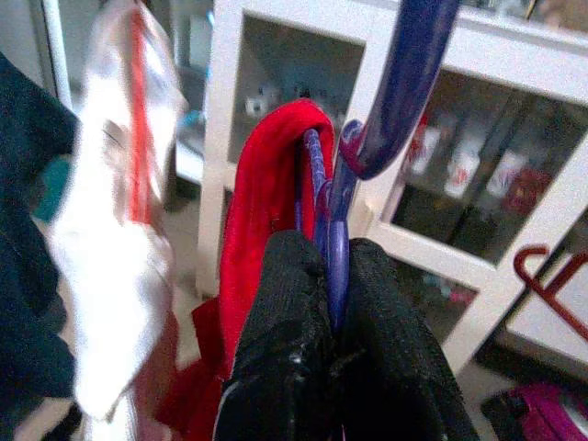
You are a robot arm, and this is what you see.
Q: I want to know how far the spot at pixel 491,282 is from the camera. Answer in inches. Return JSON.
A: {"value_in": 32.3}
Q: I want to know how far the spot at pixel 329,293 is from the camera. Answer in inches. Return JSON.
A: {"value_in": 2.9}
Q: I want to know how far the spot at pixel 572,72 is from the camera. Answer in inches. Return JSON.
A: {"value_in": 21.4}
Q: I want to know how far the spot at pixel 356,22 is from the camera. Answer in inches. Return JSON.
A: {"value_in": 24.3}
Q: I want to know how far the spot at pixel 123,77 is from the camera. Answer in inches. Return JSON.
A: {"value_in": 10.5}
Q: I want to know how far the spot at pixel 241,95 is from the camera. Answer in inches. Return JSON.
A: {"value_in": 31.8}
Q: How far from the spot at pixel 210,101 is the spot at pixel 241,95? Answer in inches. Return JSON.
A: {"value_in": 2.6}
